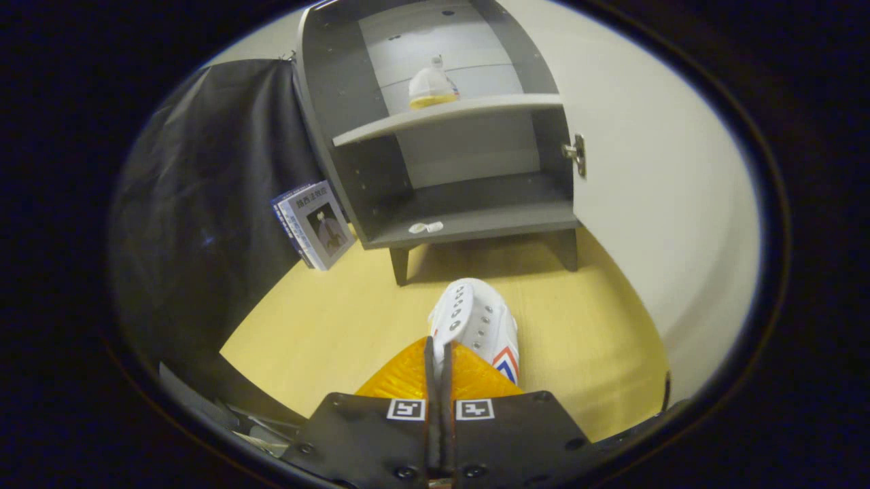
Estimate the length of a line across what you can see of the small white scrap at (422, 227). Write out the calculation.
Physical size ≈ 5.7 cm
Edges: (408, 229), (443, 226)
Size in the image = √((443 − 408)² + (229 − 226)²) = 35 px
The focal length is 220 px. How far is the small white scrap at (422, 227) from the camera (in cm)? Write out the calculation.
Depth = focal length × physical size ÷ size in the image = 220 × 5.7 ÷ 35 = 35.8 cm
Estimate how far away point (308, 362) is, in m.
0.29
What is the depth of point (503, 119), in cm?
43.6
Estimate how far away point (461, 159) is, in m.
0.52
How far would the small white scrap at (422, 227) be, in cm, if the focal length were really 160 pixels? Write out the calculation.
Depth = focal length × physical size ÷ size in the image = 160 × 5.7 ÷ 35 = 26.1 cm
